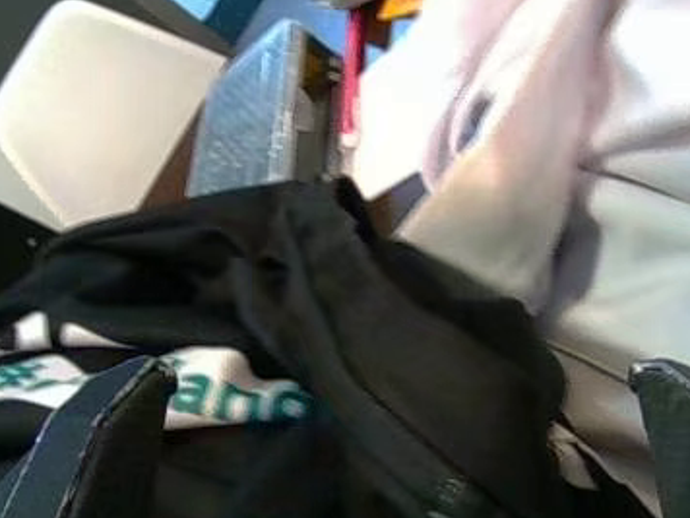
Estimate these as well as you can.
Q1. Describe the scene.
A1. A black piece of fabric with a white band and teal lettering lies crumpled between two dark gripper fingers. Pale fabric is bunched on the right. Behind them are a white rounded object, a clear plastic-looking case and a thin red item.

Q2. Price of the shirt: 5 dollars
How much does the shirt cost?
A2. The shirt costs 5 dollars.

Q3. please estimate depth for the point at 471,179
I need it in metres.
A3. 0.225

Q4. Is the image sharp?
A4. No, the image is somewhat blurry and soft, with bright areas at the top.

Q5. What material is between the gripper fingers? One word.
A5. Fabric

Q6. I'd like the distance from the camera to the point at 514,12. I need it in metres.
A6. 0.317

Q7. I want to know how far the black garment seen at 349,388 is from the camera. I need it in metres.
A7. 0.167

